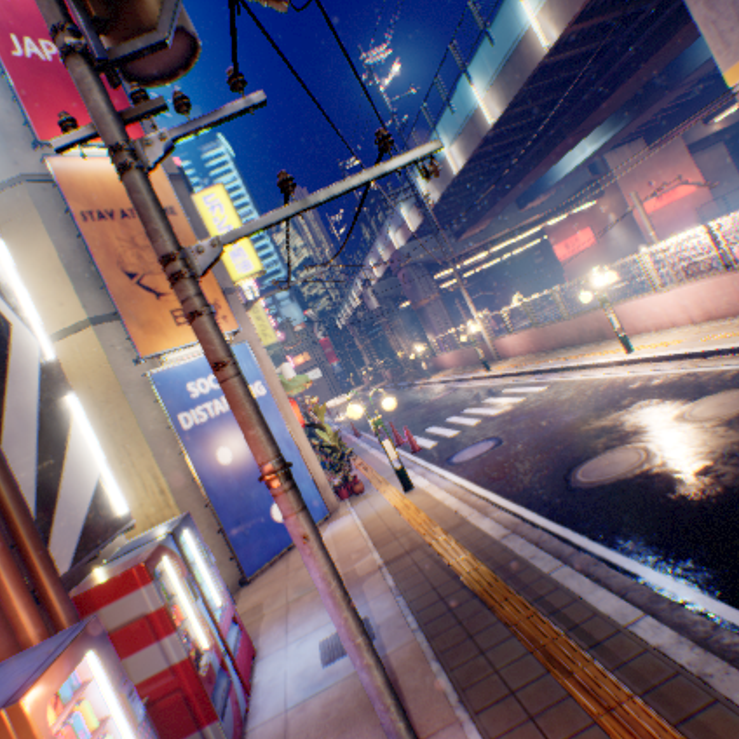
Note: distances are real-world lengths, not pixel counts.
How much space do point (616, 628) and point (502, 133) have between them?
25.1 meters

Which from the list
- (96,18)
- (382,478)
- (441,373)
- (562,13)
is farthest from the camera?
(441,373)

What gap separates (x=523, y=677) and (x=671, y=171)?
4799cm

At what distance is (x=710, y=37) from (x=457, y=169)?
629 inches

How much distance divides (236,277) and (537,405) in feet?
28.1

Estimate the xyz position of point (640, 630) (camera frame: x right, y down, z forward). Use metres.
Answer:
(2.11, 2.04, 4.55)

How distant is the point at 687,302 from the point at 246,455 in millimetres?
11530

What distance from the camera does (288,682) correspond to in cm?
625

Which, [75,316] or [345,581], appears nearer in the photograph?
[345,581]

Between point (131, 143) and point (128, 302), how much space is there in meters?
7.02

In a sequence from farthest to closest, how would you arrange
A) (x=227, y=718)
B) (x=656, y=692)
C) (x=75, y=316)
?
(x=75, y=316)
(x=227, y=718)
(x=656, y=692)

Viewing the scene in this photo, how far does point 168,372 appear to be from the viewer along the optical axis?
10718mm

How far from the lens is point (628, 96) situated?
2299 cm

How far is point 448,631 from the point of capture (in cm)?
578

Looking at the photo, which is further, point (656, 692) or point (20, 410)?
point (20, 410)

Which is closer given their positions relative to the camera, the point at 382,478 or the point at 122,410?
the point at 122,410

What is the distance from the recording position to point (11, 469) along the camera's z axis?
4551 millimetres

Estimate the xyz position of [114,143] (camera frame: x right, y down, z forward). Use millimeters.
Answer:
(-1973, -1735, 4142)

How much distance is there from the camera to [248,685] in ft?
20.8

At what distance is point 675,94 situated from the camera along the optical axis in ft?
89.6

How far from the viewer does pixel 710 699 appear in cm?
365

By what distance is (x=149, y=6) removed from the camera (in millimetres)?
4556

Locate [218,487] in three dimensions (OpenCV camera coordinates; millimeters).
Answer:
(-2952, 2271, 10693)
